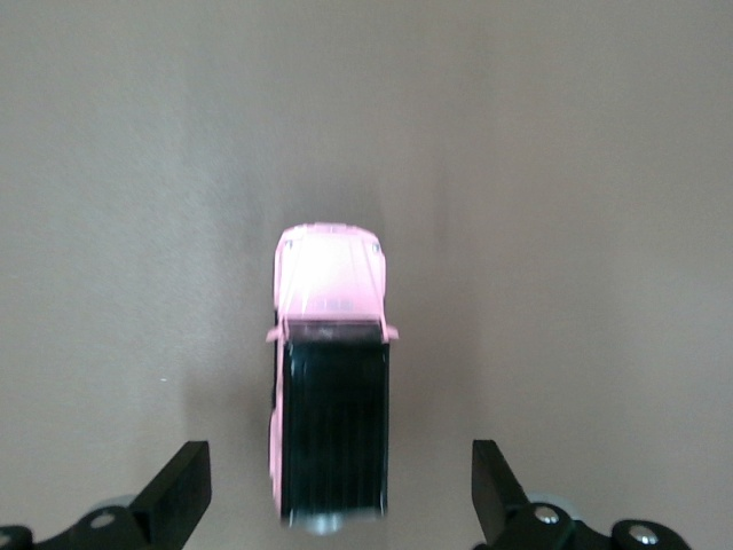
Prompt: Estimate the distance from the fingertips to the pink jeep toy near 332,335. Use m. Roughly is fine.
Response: It's 0.04 m.

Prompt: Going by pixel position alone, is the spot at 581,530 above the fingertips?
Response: No.

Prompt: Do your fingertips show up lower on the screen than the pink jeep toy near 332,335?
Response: Yes.

